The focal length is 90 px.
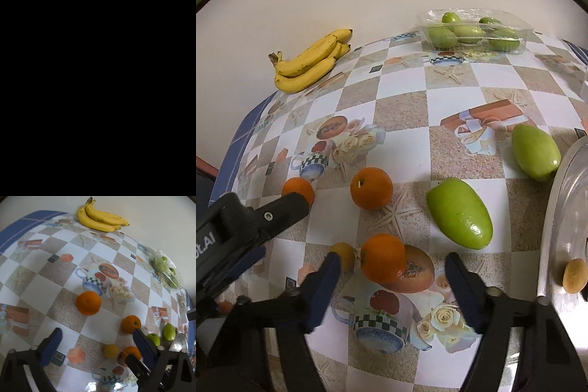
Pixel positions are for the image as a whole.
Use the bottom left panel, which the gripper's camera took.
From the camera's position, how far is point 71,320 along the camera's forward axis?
0.478 ft

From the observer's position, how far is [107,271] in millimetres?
214

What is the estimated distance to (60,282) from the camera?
0.548ft

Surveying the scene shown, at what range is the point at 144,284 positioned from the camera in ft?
0.79

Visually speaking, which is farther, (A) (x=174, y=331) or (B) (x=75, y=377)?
(A) (x=174, y=331)

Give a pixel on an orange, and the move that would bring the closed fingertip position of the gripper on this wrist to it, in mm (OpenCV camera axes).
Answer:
(88, 303), offset (-12, -33, 8)

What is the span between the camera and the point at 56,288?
0.525 ft

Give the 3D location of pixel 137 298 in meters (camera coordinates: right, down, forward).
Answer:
(0.096, 0.010, 0.212)

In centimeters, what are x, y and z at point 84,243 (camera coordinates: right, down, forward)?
(-3.6, -14.3, 23.3)

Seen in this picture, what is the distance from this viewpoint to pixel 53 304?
0.15 m

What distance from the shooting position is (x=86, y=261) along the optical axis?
207mm

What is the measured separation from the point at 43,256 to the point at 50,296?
0.344 ft

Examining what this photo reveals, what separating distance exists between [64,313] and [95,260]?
0.14 meters

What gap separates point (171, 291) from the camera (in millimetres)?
301

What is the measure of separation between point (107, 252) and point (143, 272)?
12.6cm

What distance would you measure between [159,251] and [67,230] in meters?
0.37

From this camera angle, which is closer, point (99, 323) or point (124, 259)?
point (99, 323)
